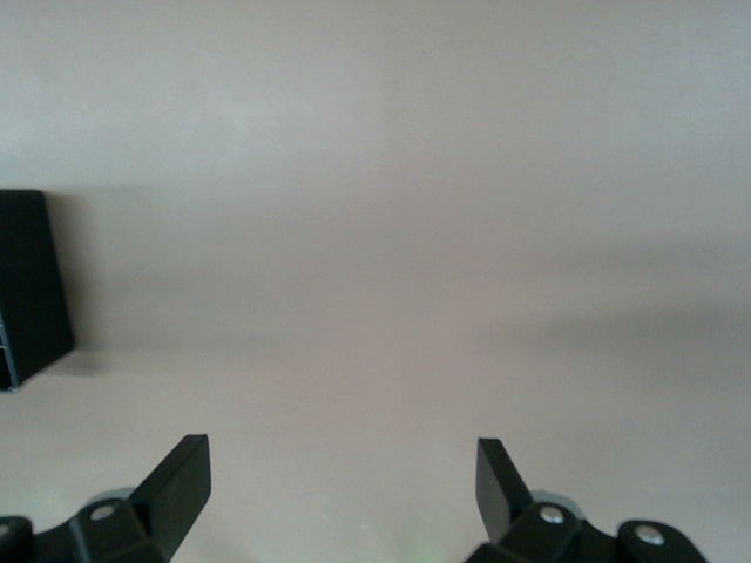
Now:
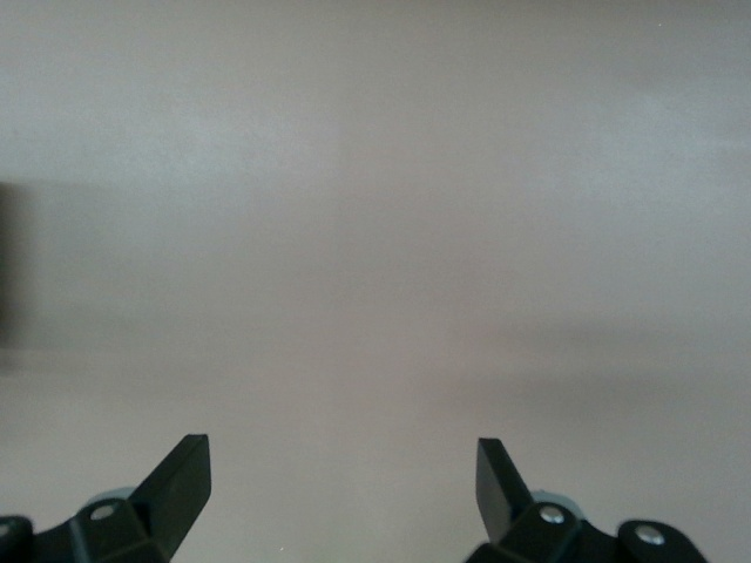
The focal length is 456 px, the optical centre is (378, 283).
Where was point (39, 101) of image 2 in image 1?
[76, 103]
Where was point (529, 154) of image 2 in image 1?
[605, 99]
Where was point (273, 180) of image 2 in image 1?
[317, 159]
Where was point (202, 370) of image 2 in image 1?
[265, 361]
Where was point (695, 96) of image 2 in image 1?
out of view
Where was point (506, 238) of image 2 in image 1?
[580, 201]
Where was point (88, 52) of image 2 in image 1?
[115, 44]
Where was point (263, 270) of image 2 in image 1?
[315, 256]
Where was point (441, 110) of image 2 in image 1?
[497, 60]
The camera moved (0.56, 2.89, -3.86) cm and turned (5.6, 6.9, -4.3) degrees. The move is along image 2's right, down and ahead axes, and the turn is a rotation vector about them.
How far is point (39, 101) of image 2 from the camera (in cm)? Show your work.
Same point in image 1: (76, 103)
Lens distortion: small
Without the rotation = (76, 103) rotated by (-5.6, -6.9, 4.3) degrees = (18, 114)
Parallax in x = 18 - 39 = -21 px
Pixels from centre = 18 - 378 = -360 px
Depth = (focal length × move right - pixels from centre × move ahead) / parallax = (456 × 0.56 - (-360) × (-3.86)) / (-21) = (255.36 - 1389.6) / (-21) = -1134.24 / (-21) = 54.0 cm
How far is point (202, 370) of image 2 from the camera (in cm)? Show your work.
Same point in image 1: (265, 361)
Lens distortion: small
Without the rotation = (265, 361) rotated by (-5.6, -6.9, 4.3) degrees = (194, 400)
Parallax in y = 400 - 370 = 30 px
Pixels from centre = 400 - 283 = 117 px
Depth = (focal length × move down - pixels from centre × move ahead) / parallax = (456 × 2.89 - 117 × (-3.86)) / 30 = (1317.84 - (-451.62)) / 30 = 1769.46 / 30 = 59.0 cm
